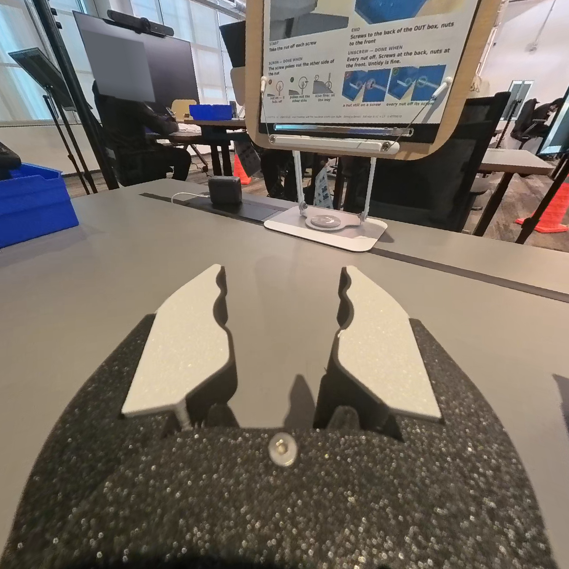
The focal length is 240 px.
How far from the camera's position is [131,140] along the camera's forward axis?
2.036m

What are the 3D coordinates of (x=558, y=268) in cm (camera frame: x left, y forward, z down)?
(-42.7, 37.2, -2.6)

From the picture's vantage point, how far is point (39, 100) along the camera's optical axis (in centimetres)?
359.5

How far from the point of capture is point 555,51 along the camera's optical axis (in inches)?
171.00

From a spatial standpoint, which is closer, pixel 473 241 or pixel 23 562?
pixel 23 562

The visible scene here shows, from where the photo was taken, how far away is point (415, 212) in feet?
3.318

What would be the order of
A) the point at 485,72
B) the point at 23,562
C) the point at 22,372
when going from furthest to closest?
the point at 485,72 > the point at 22,372 > the point at 23,562

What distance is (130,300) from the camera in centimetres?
30.4

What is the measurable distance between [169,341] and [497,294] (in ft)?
1.314

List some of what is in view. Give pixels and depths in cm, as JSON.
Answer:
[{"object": "small black box", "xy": [224, 191], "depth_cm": 59.3}, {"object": "blue bin", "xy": [30, 203], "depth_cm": 42.2}, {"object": "stand", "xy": [326, 224], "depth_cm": 47.4}, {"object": "grey table", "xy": [123, 261], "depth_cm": 38.1}]

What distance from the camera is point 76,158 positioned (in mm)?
3915

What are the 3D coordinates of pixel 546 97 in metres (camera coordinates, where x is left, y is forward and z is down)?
(-5.052, 4.611, -3.604)

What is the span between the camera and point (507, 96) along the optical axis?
634 mm

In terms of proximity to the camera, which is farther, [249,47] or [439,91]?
[249,47]

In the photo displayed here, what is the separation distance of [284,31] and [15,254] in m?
0.558

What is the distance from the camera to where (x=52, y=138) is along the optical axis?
148.41 inches

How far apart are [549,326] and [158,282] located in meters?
0.484

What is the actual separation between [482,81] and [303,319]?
43.10 inches
